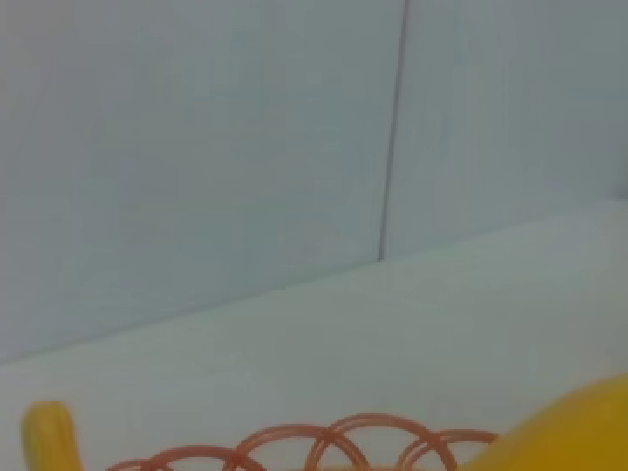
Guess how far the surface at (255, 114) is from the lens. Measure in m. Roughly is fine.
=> 0.58 metres or so.
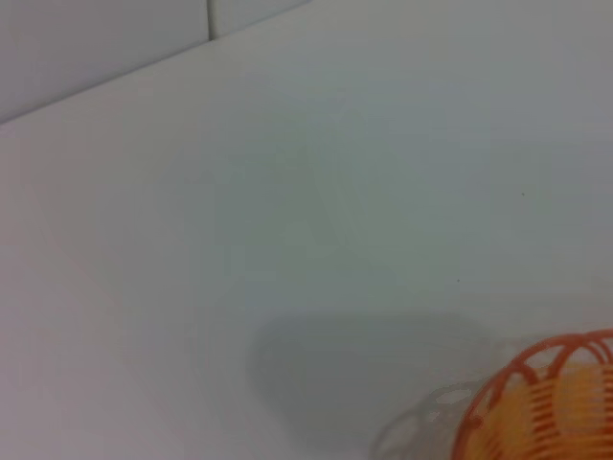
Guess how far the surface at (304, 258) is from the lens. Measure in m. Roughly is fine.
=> 0.28 metres or so.
